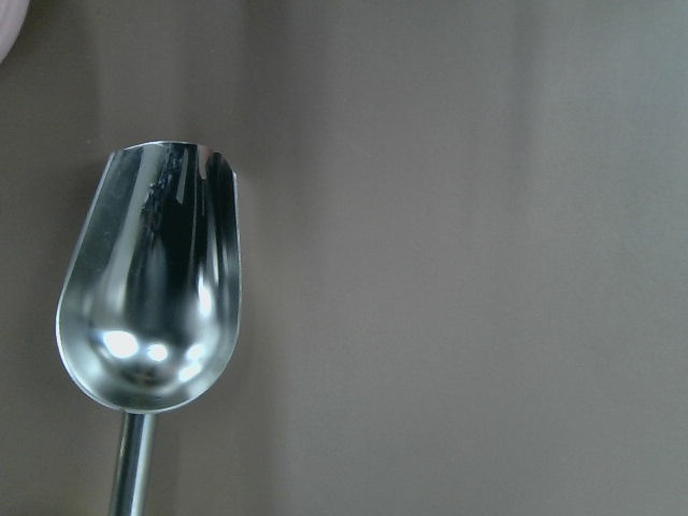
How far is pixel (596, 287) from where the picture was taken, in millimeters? about 297 mm
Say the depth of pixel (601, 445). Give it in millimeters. about 312 mm
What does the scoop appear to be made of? Shiny metal, likely stainless steel
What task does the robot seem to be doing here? It seems to be getting ready to pick up or use a metal scoop lying on a flat surface.
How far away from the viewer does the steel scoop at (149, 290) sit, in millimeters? about 273 mm
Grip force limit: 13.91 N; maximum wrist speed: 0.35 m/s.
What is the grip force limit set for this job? The grip force limit is 13.91 N.
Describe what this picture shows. A shiny metal scoop with a thin handle lies on the left side of a plain grey surface, with part of a pale object at the top left corner.
